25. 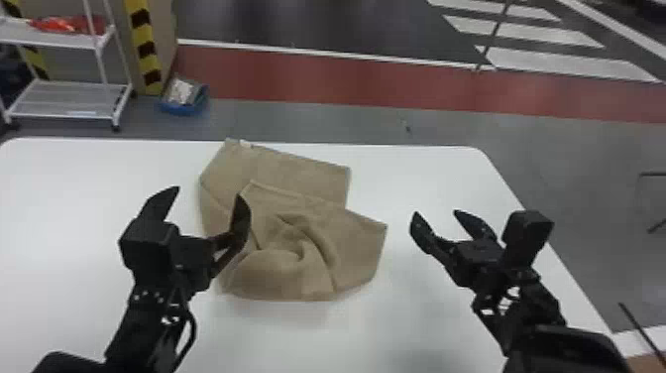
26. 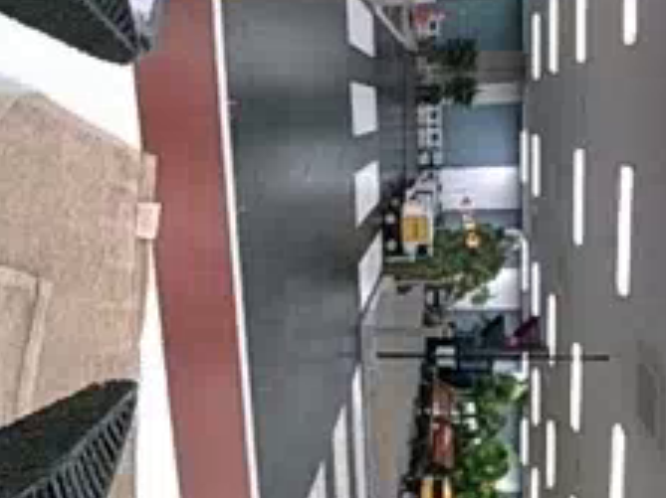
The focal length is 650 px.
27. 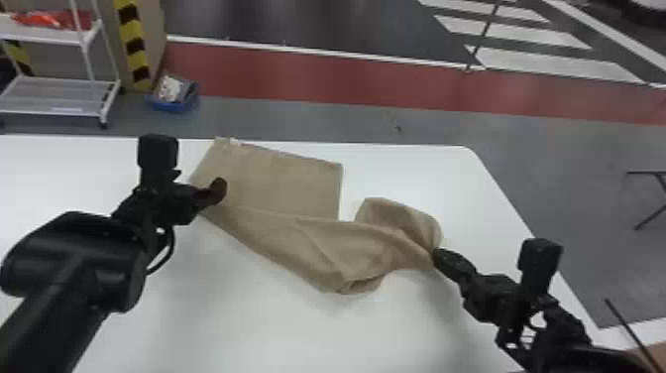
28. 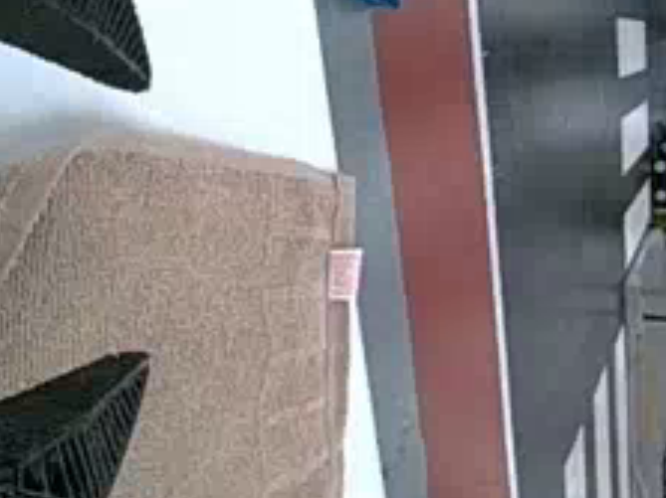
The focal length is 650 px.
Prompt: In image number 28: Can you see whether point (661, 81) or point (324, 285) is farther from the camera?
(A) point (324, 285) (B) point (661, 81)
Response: (B)

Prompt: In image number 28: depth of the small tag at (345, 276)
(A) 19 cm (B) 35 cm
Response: (B)

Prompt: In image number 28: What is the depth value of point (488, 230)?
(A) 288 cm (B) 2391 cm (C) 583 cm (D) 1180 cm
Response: (A)

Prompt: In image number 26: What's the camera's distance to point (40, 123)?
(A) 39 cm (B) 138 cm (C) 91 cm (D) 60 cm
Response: (A)

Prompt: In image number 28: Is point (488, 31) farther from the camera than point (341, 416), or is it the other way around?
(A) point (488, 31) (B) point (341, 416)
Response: (A)

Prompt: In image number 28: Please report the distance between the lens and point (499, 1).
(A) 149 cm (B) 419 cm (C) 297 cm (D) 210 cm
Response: (C)

